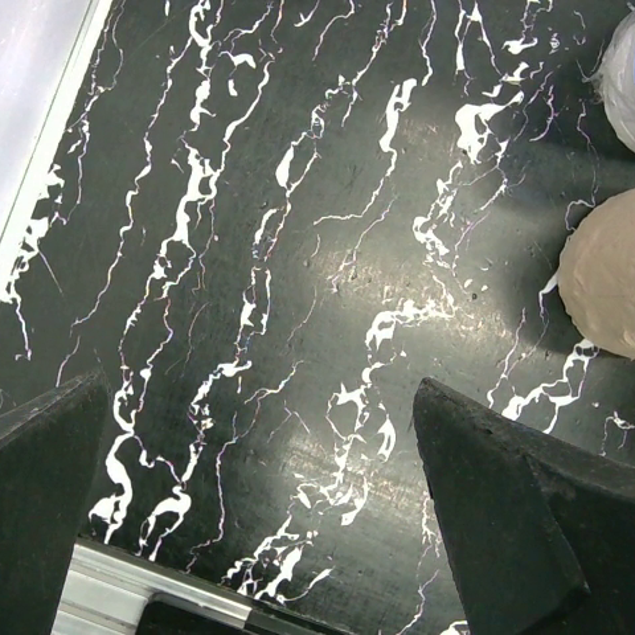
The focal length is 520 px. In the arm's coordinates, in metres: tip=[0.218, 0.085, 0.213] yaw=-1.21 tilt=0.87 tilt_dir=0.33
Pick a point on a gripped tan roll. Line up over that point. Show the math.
Gripped tan roll: pixel (627, 265)
Spot straight below the gripper: (253, 348)
Gap right in the picture ≈ 0.205 m
Gap up in the picture ≈ 0.049 m
Picture right, in the arm's axes = (cos(yaw), sin(yaw)) = (cos(-1.21), sin(-1.21)) = (0.353, -0.936)
Picture up, in the arm's axes = (-sin(yaw), cos(yaw)) = (0.936, 0.353)
Move = gap right * picture right + gap up * picture up = 0.205 * (0.353, -0.936) + 0.049 * (0.936, 0.353) = (0.118, -0.175) m
Goal = tip + move = (0.218, 0.085) + (0.118, -0.175) = (0.336, -0.090) m
Length of the move = sqrt(0.118^2 + (-0.175)^2) = 0.211 m
Lined up before moving (within 0.02 m)? 0.211 >= 0.02, so no
